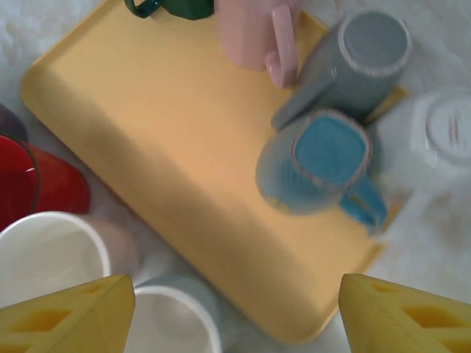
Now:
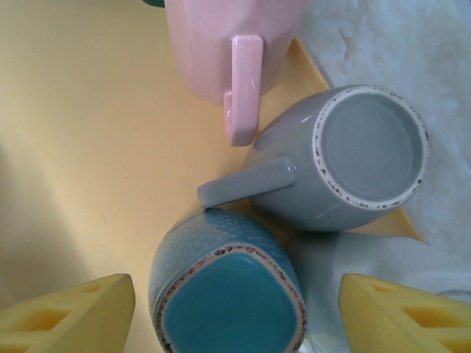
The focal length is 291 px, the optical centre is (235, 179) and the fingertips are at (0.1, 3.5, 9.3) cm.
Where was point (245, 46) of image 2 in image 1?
[280, 14]
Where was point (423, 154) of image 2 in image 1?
[406, 32]
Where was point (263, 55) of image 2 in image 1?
[291, 17]
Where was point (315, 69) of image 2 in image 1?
[318, 23]
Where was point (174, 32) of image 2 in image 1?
[228, 24]
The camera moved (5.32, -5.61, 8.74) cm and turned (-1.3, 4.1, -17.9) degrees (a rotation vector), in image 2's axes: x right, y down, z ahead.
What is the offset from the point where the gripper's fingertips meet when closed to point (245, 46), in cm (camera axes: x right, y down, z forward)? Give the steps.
Match in image 1: (280, 14)
Lens distortion: small
Corrected for the turn = (280, 14) rotated by (1.3, -4.1, 17.9) degrees = (309, 26)
Disparity in x = 309 - 245 = 64 px
Pixels from centre = 309 - 235 = 74 px
Depth = (focal length * move right - pixels from centre * move ahead) / disparity = (291 * 5.32 - 74 * 8.74) / 64 = (1548.12 - 646.76) / 64 = 901.36 / 64 = 14.1 cm
Right of the camera = (x - centre x) * depth / focal length = (245 - 235) * 14.1 / 291 = 0.5 cm
Down from the camera = (y - centre y) * depth / focal length = (46 - 179) * 14.1 / 291 = -6.4 cm
Offset = (right, down, depth) - fingertips = (0.5, -6.4, 14.1) - (0.1, 3.5, 9.3) = (0.4, -9.9, 4.8) cm
Between the fingers? no
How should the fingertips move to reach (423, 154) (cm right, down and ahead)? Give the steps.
Match in image 1: (406, 32)
Lens distortion: small
Corrected for the turn = (406, 32) rotated by (1.3, -4.1, 17.9) degrees = (417, 85)
Disparity in y = 85 - 154 = -69 px
Pixels from centre = 85 - 179 = -94 px
Depth = (focal length * move down - pixels from centre * move ahead) / disparity = (291 * (-5.61) - (-94) * 8.74) / (-69) = (-1632.51 - (-821.56)) / (-69) = -810.95 / (-69) = 11.8 cm
Right of the camera = (x - centre x) * depth / focal length = (423 - 235) * 11.8 / 291 = 7.6 cm
Down from the camera = (y - centre y) * depth / focal length = (154 - 179) * 11.8 / 291 = -1.0 cm
Offset = (right, down, depth) - fingertips = (7.6, -1.0, 11.8) - (0.1, 3.5, 9.3) = (7.5, -4.5, 2.5) cm
Between the fingers? no
